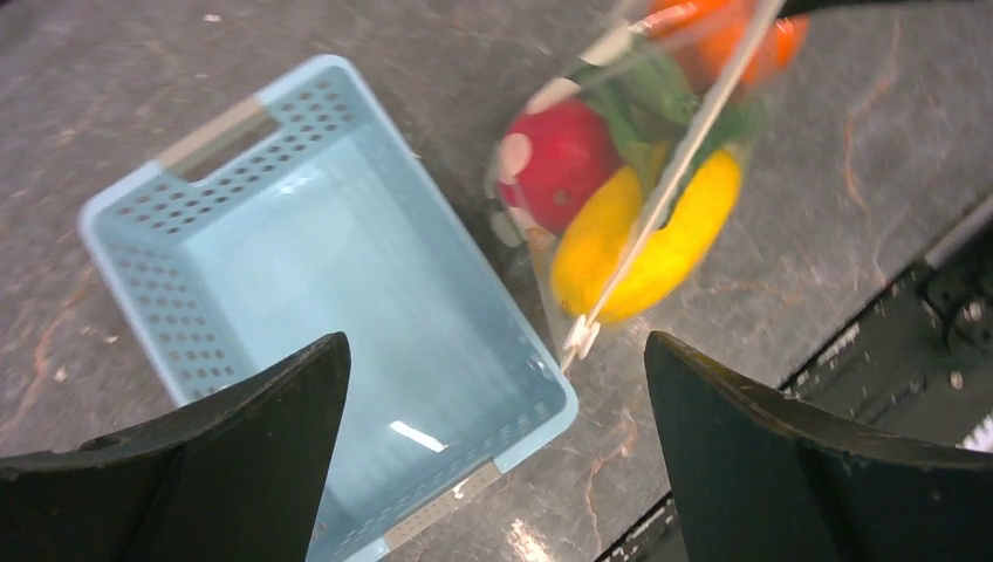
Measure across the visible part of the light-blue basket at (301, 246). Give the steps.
Actual span ≈ 29.7 cm
Edges: (195, 132), (451, 509)
Apparent span = √((451 - 195)² + (509 - 132)²) = 456 px
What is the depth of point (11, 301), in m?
0.410
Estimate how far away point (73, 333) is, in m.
0.405
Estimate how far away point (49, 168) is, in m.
0.426
